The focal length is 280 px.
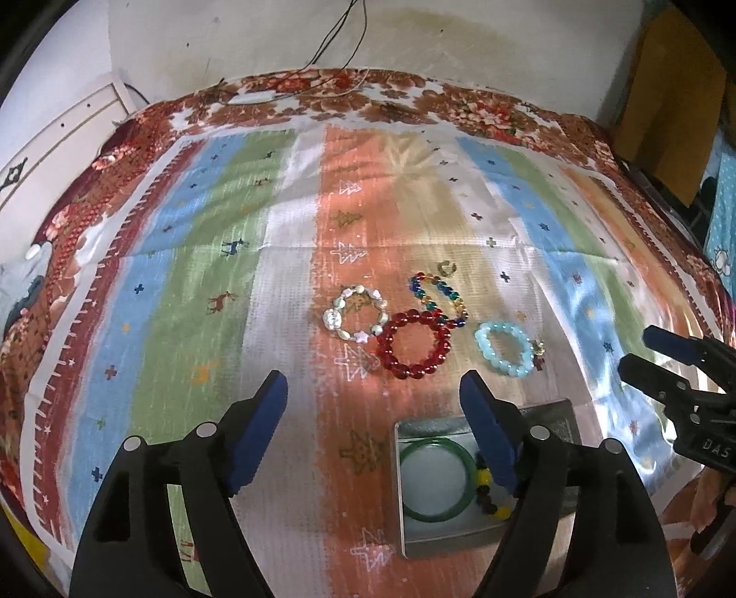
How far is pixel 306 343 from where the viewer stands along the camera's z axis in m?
0.249

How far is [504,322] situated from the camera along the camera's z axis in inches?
11.27

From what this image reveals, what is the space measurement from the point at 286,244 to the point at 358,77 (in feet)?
2.465

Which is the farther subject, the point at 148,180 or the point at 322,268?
the point at 148,180

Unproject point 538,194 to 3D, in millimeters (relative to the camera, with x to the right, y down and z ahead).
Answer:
(338, -224, 476)

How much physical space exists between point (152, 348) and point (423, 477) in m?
0.281

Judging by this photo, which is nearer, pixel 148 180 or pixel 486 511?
pixel 486 511

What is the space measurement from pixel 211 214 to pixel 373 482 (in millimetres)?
386

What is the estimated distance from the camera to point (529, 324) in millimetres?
288

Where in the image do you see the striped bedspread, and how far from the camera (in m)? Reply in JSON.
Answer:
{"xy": [183, 285], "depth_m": 0.271}

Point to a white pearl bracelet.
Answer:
(354, 313)

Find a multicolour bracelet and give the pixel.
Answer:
[437,294]

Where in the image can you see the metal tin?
[460,542]

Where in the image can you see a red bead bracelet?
(414, 345)

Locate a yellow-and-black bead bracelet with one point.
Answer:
(487,487)

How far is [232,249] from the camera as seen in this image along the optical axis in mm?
309

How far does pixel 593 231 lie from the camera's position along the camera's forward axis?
441 millimetres

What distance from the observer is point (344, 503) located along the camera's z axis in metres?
0.171

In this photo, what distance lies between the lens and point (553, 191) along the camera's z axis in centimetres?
50.4

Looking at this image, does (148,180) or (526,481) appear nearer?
(526,481)

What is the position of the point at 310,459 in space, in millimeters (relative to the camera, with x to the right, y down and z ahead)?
(-48, 119, 189)

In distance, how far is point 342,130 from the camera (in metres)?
0.529

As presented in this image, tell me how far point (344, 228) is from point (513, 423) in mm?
313
